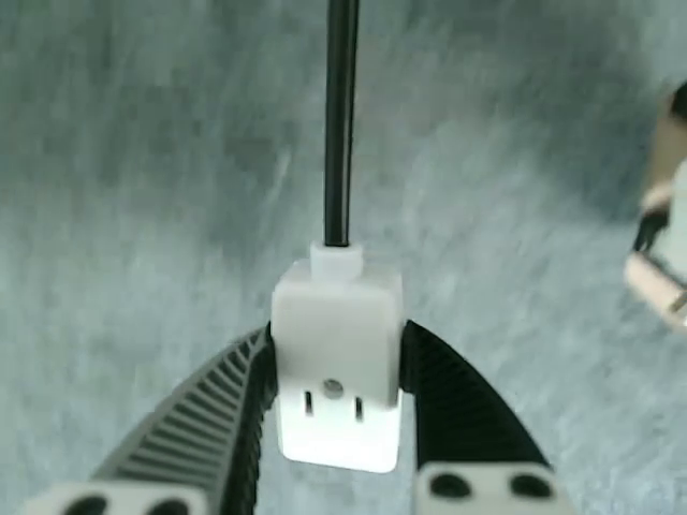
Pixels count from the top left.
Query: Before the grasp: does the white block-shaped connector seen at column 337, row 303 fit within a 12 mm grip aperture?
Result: no
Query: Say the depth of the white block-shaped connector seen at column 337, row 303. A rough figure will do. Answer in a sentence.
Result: Along the camera's viewing axis, the white block-shaped connector seen at column 337, row 303 is 4 in out.
